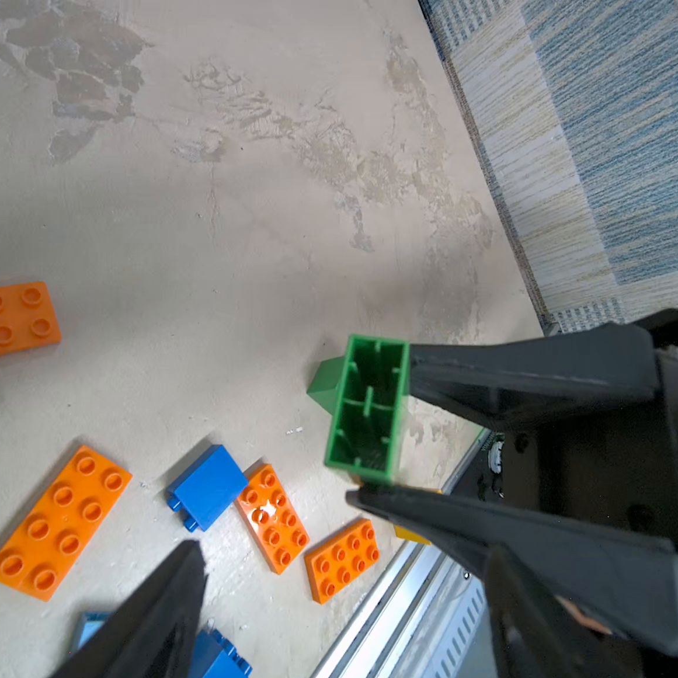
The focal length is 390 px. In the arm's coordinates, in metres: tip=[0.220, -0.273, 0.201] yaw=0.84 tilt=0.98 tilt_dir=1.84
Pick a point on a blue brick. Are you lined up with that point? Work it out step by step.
Blue brick: pixel (211, 483)
Spot straight below the gripper: (152, 509)
Error right in the image ≈ 0.028 m
Error up in the image ≈ 0.014 m
Image right, in the arm's axes = (cos(yaw), sin(yaw)) = (cos(0.84), sin(0.84)) = (0.667, 0.745)
Image up, in the arm's axes = (-sin(yaw), cos(yaw)) = (-0.745, 0.667)
Move = error right × image right + error up × image up = 0.028 × (0.667, 0.745) + 0.014 × (-0.745, 0.667) = (0.008, 0.030) m
Target = tip + move = (0.220, -0.273) + (0.008, 0.030) = (0.228, -0.243) m
Distance to move = √(0.008² + 0.030²) = 0.031 m
Lined up (within 0.02 m)? 0.031 ≥ 0.02, so no
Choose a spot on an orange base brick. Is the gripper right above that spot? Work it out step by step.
Orange base brick: pixel (266, 509)
Spot straight below the gripper: (152, 509)
Error right in the image ≈ 0.070 m
Error up in the image ≈ -0.003 m
Image right, in the arm's axes = (cos(yaw), sin(yaw)) = (cos(0.84), sin(0.84)) = (0.667, 0.745)
Image up, in the arm's axes = (-sin(yaw), cos(yaw)) = (-0.745, 0.667)
Move = error right × image right + error up × image up = 0.070 × (0.667, 0.745) + (-0.003) × (-0.745, 0.667) = (0.049, 0.050) m
Target = tip + move = (0.220, -0.273) + (0.049, 0.050) = (0.269, -0.223) m
Distance to move = √(0.049² + 0.050²) = 0.070 m
Lined up (within 0.02 m)? 0.070 ≥ 0.02, so no
